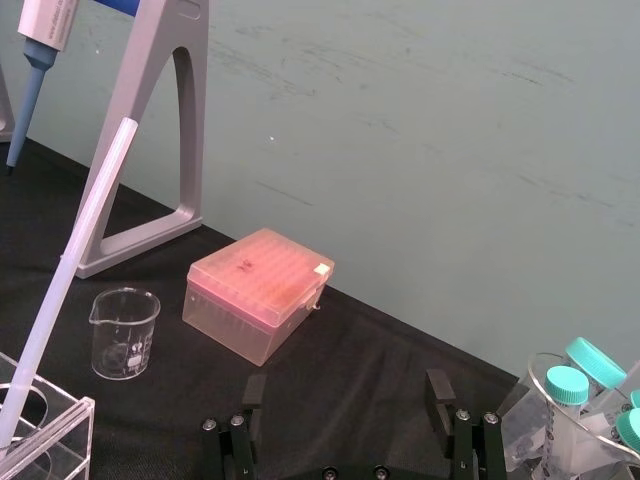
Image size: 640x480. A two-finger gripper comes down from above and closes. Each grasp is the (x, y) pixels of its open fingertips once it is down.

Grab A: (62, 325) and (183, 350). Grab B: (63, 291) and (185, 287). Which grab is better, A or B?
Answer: A

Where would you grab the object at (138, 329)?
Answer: [[69, 337], [171, 338]]

